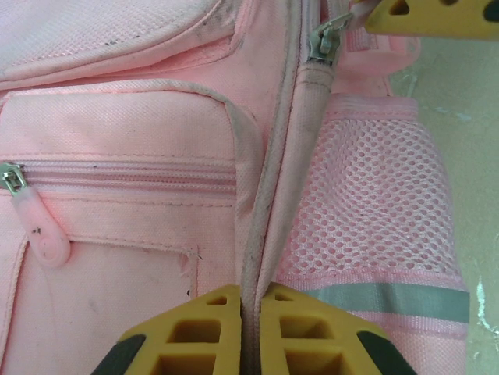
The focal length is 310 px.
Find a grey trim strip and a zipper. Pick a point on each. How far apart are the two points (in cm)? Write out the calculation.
Grey trim strip: pixel (425, 301), depth ≈ 8.9 cm
Zipper: pixel (23, 179), depth ≈ 10.8 cm
Offset across the image ≈ 13.7 cm
Depth offset = 10.8 − 8.9 = 1.9 cm
Straight-line distance = √(offset across the image² + depth offset²) = √(13.7² + 1.9²) = 13.8 cm
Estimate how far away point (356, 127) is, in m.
0.115
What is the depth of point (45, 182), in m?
0.108
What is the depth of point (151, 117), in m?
0.102
